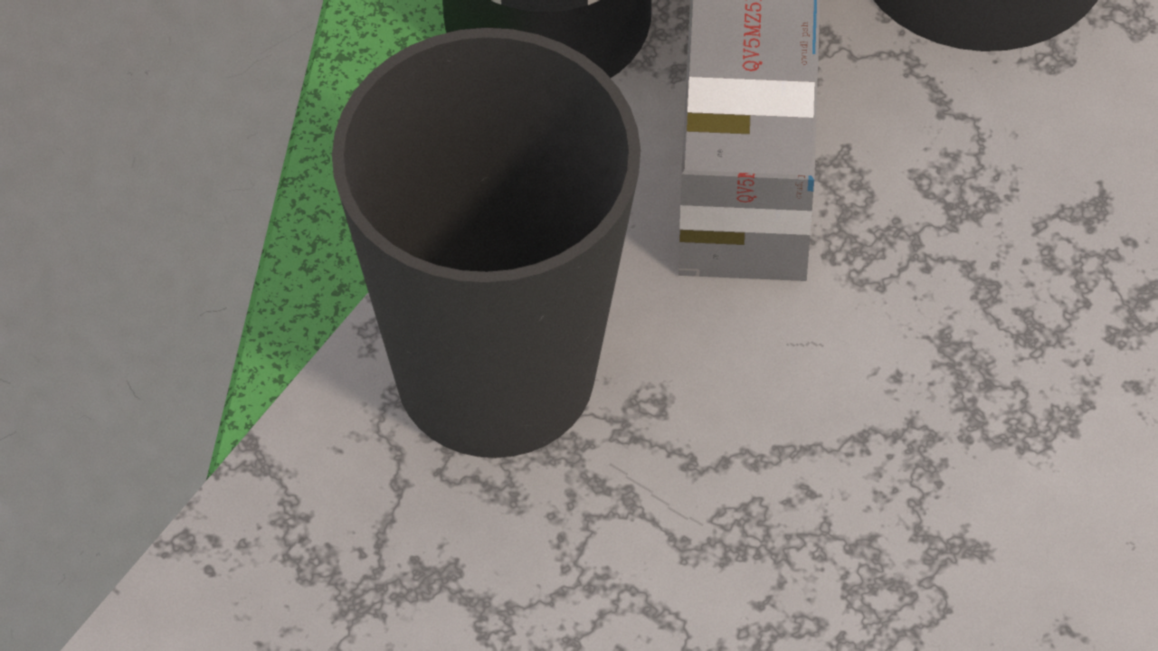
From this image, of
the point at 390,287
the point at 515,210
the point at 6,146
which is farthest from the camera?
the point at 6,146

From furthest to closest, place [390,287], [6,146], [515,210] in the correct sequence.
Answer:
[6,146] > [515,210] > [390,287]

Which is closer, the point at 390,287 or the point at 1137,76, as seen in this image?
the point at 390,287

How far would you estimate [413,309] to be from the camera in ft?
3.409

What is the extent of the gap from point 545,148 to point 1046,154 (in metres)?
0.161

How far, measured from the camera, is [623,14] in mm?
1155

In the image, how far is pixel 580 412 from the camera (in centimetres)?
111.3

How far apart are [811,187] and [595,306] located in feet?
0.256

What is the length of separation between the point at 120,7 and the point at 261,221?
14.4 cm

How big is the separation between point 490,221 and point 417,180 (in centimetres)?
3.2

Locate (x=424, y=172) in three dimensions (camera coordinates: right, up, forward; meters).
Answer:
(-0.040, 0.040, 1.086)

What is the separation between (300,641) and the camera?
3.541 feet

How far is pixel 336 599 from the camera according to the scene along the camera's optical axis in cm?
108.6

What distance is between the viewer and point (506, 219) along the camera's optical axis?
1109 millimetres

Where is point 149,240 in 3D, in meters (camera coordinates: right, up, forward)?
(-0.199, 0.040, 1.918)

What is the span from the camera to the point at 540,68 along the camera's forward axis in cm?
105.8

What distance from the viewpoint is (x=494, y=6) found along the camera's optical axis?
1142 millimetres

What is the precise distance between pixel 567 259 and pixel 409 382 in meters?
0.088

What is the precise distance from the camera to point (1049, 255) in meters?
1.142

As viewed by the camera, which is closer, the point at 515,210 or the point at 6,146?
the point at 515,210

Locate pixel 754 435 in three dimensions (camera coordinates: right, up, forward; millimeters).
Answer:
(47, -30, 1112)

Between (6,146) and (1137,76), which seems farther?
(6,146)

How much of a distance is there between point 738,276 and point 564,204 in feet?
0.220
